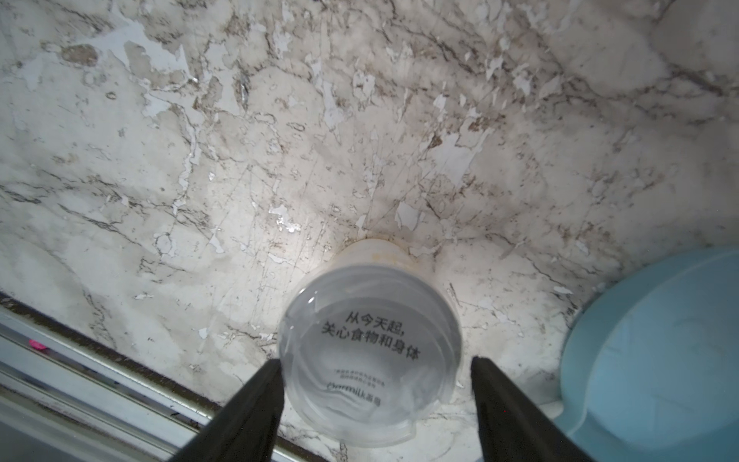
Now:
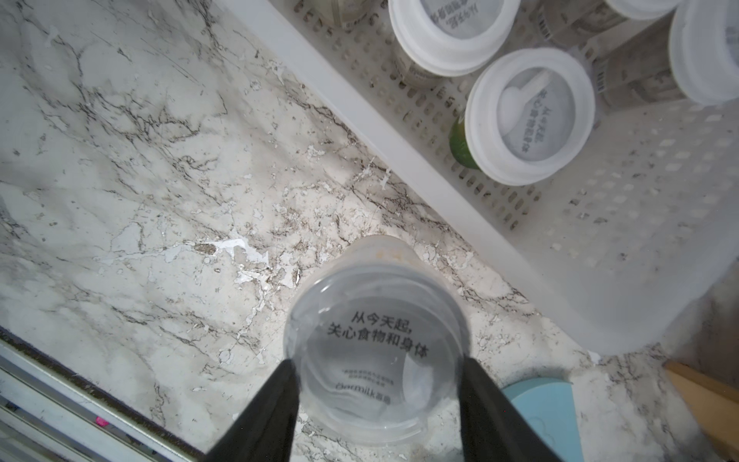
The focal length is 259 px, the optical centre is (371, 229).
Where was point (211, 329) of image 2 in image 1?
[133, 203]
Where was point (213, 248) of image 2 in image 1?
[92, 54]
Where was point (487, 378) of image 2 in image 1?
on the gripper
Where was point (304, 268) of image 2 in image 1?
[251, 72]
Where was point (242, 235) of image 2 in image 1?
[130, 18]
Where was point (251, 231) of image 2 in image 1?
[143, 7]
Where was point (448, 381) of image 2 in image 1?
moved
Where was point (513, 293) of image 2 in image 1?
[671, 77]
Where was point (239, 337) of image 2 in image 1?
[177, 213]
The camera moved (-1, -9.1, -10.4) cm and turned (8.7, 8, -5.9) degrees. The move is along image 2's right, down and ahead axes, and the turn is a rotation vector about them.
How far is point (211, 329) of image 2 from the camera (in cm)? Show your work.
Match in image 1: (133, 203)
Lens distortion: small
Corrected for the turn = (133, 203) rotated by (-8.7, -8, 5.9) degrees = (62, 212)
Parallax in x = 62 - 211 = -149 px
Pixels from centre = 62 - 371 = -309 px
Depth = (focal length * move right - pixels from centre * move ahead) / parallax = (259 * (-1) - (-309) * (-10.4)) / (-149) = (-259 - 3213.6) / (-149) = -3472.6 / (-149) = 23.3 cm
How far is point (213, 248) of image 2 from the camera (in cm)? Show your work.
Match in image 1: (92, 54)
Lens distortion: small, but non-square pixels can throw off triangulation
Depth by eye: about 22.3 cm
